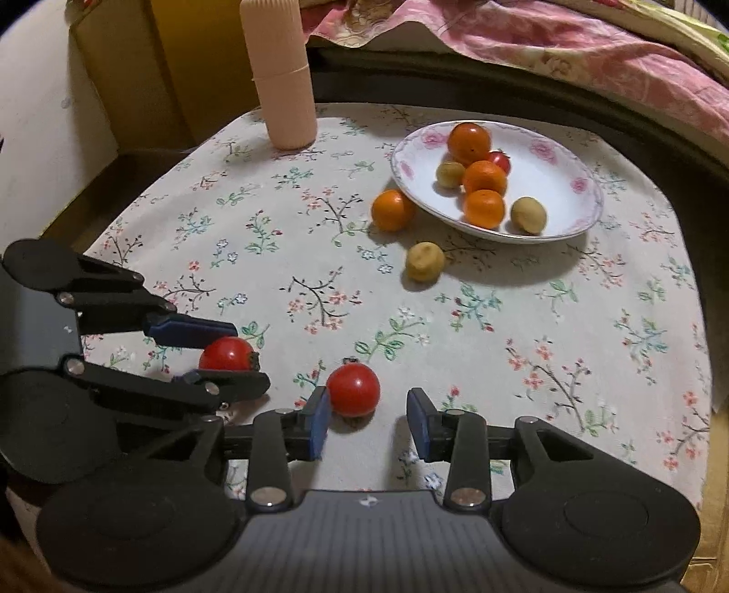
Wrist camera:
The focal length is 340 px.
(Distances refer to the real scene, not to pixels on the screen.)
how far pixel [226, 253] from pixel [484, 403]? About 22.3 centimetres.
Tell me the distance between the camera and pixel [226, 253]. About 25.9 centimetres.
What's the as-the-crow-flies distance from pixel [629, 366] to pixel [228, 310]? About 27.9 centimetres.
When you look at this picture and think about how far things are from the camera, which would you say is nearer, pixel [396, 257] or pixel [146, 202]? Pixel [396, 257].
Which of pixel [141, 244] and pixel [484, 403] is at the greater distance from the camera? Pixel [141, 244].
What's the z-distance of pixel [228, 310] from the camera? About 22.7 centimetres.
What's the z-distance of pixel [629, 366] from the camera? About 17.3 centimetres.
